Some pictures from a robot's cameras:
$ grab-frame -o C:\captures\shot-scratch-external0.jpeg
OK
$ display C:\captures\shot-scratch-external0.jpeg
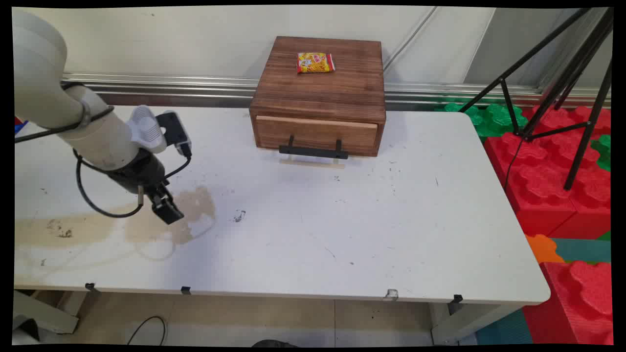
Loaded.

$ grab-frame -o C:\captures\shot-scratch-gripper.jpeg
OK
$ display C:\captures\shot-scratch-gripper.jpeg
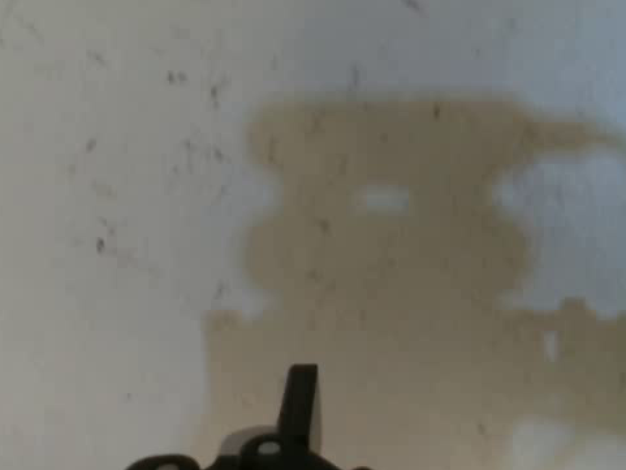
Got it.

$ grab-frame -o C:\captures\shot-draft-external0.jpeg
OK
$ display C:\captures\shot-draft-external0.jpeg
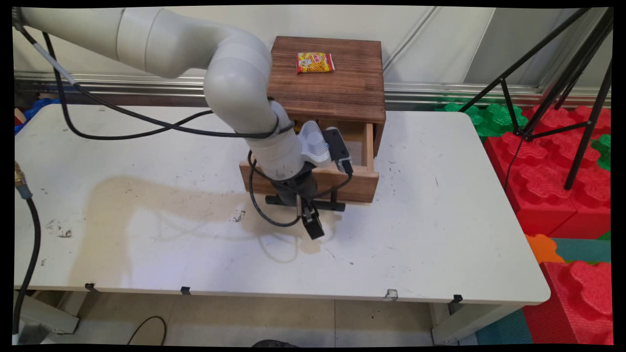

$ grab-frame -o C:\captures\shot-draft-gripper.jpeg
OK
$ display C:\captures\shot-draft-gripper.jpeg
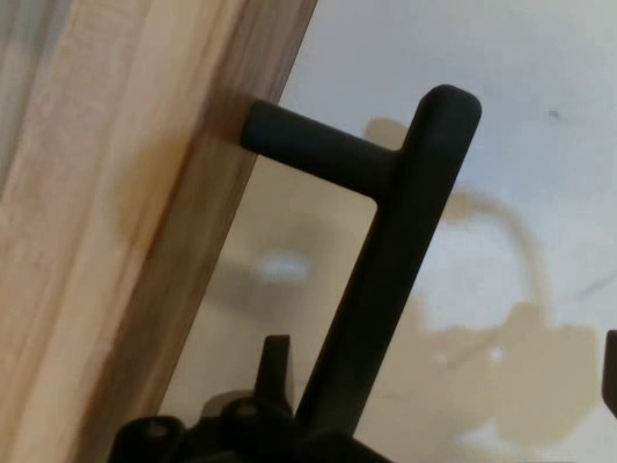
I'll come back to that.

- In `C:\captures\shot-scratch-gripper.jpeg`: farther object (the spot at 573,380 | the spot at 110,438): The spot at 110,438.
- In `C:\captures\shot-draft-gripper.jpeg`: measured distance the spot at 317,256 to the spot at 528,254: 7.3 centimeters.
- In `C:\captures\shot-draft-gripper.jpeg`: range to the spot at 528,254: 24.2 centimeters.
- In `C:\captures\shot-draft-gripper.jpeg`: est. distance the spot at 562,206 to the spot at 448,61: 6.3 centimeters.
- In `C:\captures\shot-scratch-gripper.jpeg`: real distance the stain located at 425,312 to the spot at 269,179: 6.7 centimeters.
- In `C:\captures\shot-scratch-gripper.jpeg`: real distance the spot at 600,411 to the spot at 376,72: 12.9 centimeters.
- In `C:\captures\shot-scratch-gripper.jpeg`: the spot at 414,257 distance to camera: 25.3 centimeters.
